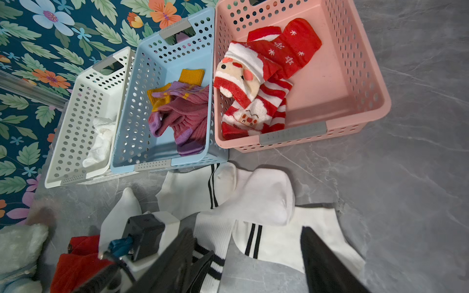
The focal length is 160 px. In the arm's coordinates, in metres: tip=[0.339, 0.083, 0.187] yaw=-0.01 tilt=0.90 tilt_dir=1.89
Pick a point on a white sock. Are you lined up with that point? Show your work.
White sock: at (267, 243)
Going straight down, the gripper lands at: (286, 222)
Gap right in the image ≈ -0.030 m
Gap up in the image ≈ -0.028 m
Image right, in the arm's axes = (cos(yaw), sin(yaw)) = (cos(-0.01), sin(-0.01)) = (1.000, -0.010)
Image up, in the arm's axes = (-sin(yaw), cos(yaw)) = (0.010, 1.000)
Move = gap right × image right + gap up × image up = -0.030 × (1.000, -0.010) + (-0.028) × (0.010, 1.000) = (-0.030, -0.028) m
Goal = tip + move = (0.339, 0.083) + (-0.030, -0.028) = (0.309, 0.055) m
Distance to move = √((-0.030)² + (-0.028)²) = 0.041 m
Lined up (within 0.02 m)? 0.041 ≥ 0.02, so no
